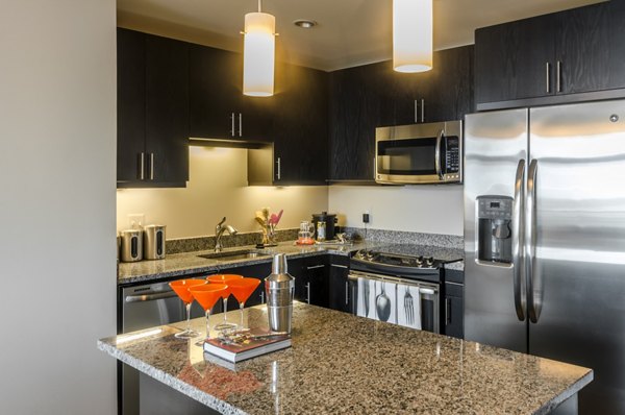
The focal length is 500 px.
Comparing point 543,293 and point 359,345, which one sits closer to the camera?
point 359,345

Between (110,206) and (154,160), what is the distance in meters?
0.56

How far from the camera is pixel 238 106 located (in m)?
3.73

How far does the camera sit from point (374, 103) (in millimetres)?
4129

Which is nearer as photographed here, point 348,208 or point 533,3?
point 533,3

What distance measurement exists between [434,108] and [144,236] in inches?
89.5

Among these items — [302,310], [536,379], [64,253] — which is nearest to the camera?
[536,379]

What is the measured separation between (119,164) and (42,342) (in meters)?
1.09

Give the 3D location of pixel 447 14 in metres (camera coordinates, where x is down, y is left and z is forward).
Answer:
(-1.18, -0.83, 3.09)

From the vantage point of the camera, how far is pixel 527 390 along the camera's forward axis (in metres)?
1.32

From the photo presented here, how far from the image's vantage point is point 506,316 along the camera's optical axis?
2.83 metres

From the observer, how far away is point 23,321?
8.08 ft

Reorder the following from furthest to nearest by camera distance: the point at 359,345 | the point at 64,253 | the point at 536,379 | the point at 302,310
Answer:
the point at 64,253, the point at 302,310, the point at 359,345, the point at 536,379

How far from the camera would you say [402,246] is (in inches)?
164

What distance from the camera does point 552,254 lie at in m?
2.65

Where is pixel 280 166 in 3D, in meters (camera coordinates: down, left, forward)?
(-0.34, 0.26, 4.11)

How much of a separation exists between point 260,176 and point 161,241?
1.03 metres

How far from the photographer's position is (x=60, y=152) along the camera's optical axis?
2594 mm

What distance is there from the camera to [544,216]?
267 centimetres

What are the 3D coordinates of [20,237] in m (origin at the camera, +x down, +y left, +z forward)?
(0.14, 1.42, 2.45)

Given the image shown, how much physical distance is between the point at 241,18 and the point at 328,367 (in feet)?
8.08

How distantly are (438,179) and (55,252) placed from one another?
2.51m
